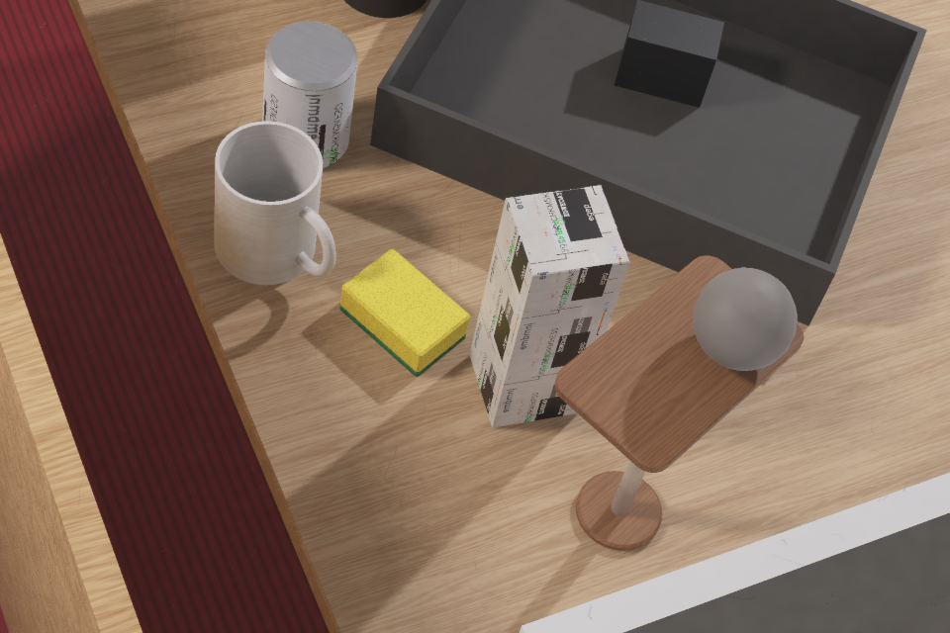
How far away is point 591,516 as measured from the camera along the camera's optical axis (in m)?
1.34

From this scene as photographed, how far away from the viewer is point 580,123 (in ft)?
5.12

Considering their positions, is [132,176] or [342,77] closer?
[342,77]

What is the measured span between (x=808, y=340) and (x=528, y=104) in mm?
323

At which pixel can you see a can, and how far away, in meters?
[312,84], 1.407 meters

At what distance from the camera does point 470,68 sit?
1.58m

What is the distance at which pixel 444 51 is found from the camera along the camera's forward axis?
1.59m

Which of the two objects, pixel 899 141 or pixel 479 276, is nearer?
pixel 479 276

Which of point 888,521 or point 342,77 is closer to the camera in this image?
point 888,521

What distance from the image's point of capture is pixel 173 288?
2.39m

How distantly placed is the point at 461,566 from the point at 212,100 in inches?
18.87

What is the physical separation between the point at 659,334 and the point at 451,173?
1.252 feet

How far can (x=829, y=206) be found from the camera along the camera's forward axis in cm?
154.4

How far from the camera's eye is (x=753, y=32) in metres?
1.65

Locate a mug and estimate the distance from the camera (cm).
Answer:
(269,227), 136.3 cm

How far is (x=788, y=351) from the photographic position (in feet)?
3.88

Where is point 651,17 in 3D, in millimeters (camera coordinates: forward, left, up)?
(1556, -154, 262)

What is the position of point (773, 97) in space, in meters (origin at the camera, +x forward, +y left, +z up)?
(1.608, -0.269, 0.198)

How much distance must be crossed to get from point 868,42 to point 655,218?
312 millimetres
